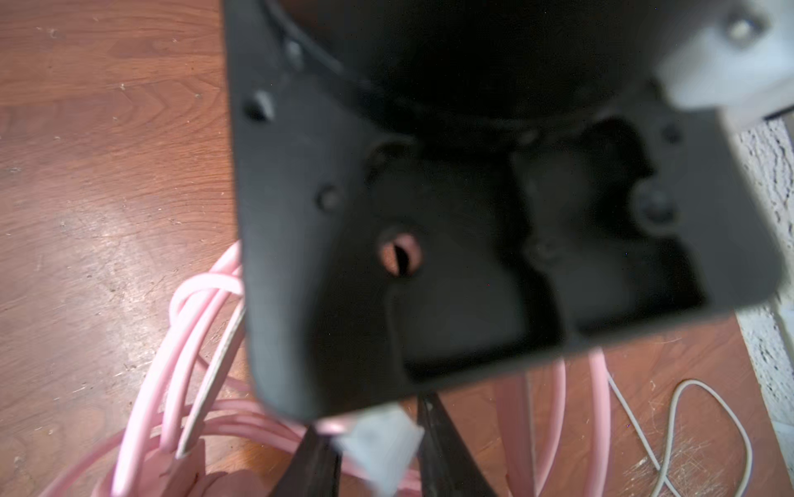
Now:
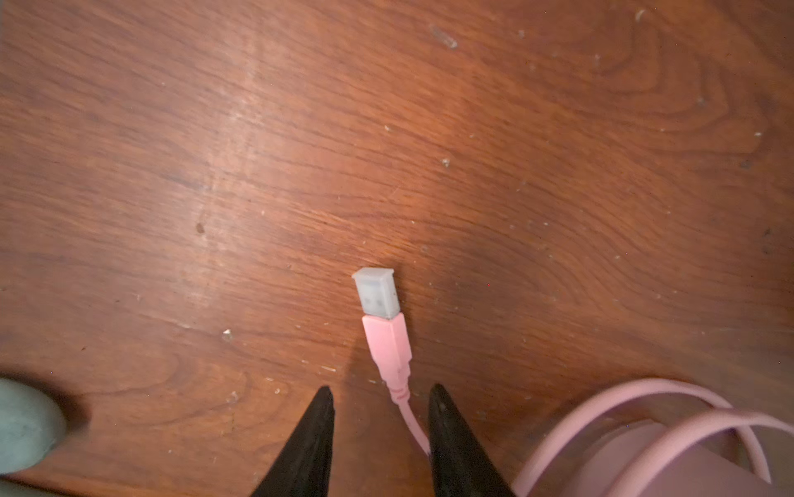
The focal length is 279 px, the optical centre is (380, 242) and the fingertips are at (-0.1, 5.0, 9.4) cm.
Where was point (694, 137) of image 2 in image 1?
[210, 112]
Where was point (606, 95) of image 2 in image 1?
[138, 129]
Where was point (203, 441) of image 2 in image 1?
out of view
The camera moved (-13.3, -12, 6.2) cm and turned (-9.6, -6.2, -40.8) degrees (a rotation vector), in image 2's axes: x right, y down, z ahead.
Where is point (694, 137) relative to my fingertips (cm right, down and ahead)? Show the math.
Match in image 1: (210, 112)
Lens distortion: small
With the camera's turn undone = (210, 112) rotated by (9.6, 6.2, 40.8) degrees = (379, -20)
Shift in x = 379 − 694 = -315 px
Pixels from centre = 379 − 380 = -1 px
Depth = (focal length × move right − pixels from centre × move ahead) ÷ shift = (279 × (-13.3) − (-1) × 6.2) ÷ (-315) = (-3710.7 − (-6.2)) ÷ (-315) = -3704.5 ÷ (-315) = 11.8 cm
Right of the camera ≈ 13.3 cm
Down from the camera ≈ -4.1 cm
From the fingertips = (right, down, depth) − fingertips = (13.3, -4.1, 11.8) − (-0.1, 5.0, 9.4) = (13.4, -9.1, 2.4) cm
If I closed now, would that point be between the fingertips? no
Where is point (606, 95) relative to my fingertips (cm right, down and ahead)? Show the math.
Match in image 1: (138, 129)
Lens distortion: small
With the camera's turn undone = (138, 129) rotated by (9.6, 6.2, 40.8) degrees = (310, -51)
Shift in x = 310 − 606 = -296 px
Pixels from centre = 310 − 380 = -70 px
Depth = (focal length × move right − pixels from centre × move ahead) ÷ shift = (279 × (-13.3) − (-70) × 6.2) ÷ (-296) = (-3710.7 − (-434)) ÷ (-296) = -3276.7 ÷ (-296) = 11.1 cm
Right of the camera ≈ 9.1 cm
Down from the camera ≈ -5.5 cm
From the fingertips = (right, down, depth) − fingertips = (9.1, -5.5, 11.1) − (-0.1, 5.0, 9.4) = (9.2, -10.5, 1.7) cm
If I closed now, would that point be between the fingertips? no
